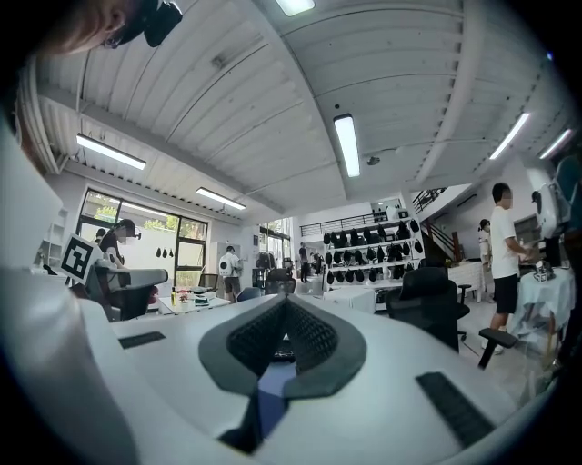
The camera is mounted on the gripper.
depth from camera for the point at (323, 165)
In feet, please. No need to be exact.

8 ft

What's the range from the camera to the point at (383, 187) (feet)? No need to be exact.

10 ft

the camera and the point at (352, 134) more than 2 ft apart?

yep

